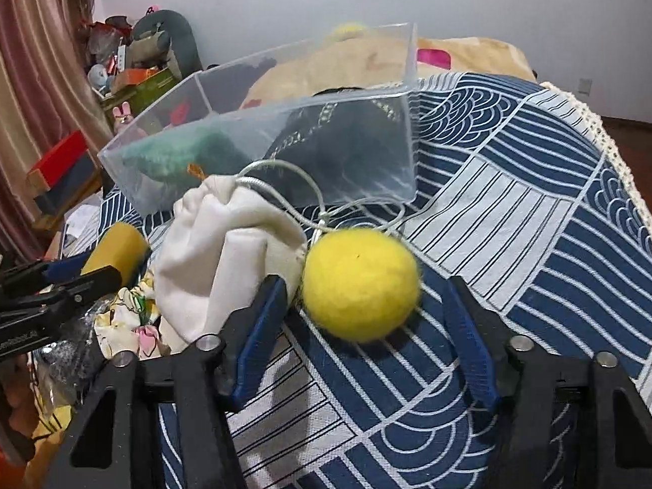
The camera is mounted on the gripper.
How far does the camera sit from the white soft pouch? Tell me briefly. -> Its depth is about 111 millimeters.
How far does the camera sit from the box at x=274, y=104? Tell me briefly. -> Its depth is about 145 millimeters.
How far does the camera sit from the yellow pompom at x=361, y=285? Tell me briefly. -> Its depth is about 105 millimeters.
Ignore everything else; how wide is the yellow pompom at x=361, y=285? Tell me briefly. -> Around 45 millimeters across.
